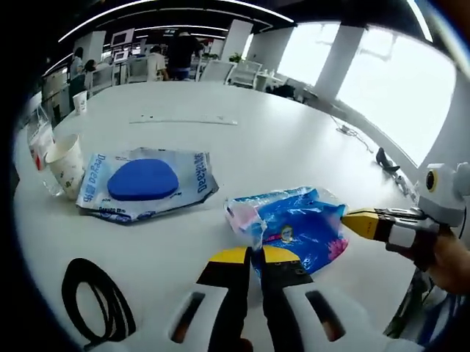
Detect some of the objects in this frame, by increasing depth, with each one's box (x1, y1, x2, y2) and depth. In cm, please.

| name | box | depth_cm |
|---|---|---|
| white plastic strip | [129, 116, 238, 125] | 37.7 |
| office chair | [199, 60, 236, 84] | 157.4 |
| green potted plant | [229, 53, 242, 63] | 255.9 |

